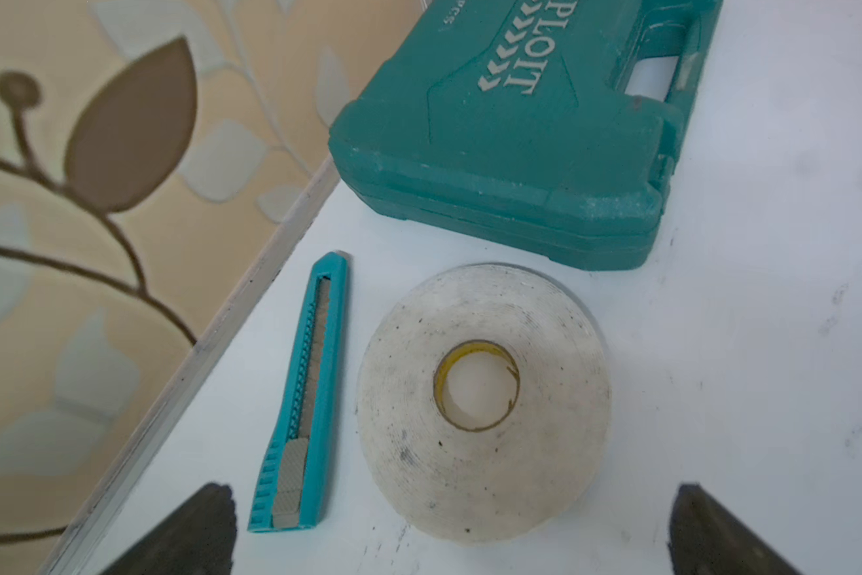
### Let's figure out how wide the tape roll near (x=480, y=403) is. Roughly is fine.
Roughly 12 cm.

### Estimate the camera's range to the tape roll near (x=480, y=403). Roughly is fine.
Roughly 21 cm.

### How much distance separates the camera from the teal utility knife near (x=301, y=391)? Roughly is fine.
Roughly 23 cm.

### How much is the distance from the tape roll near (x=480, y=403) to the green tool case near (x=519, y=93)? Roughly is fine.
Roughly 15 cm.

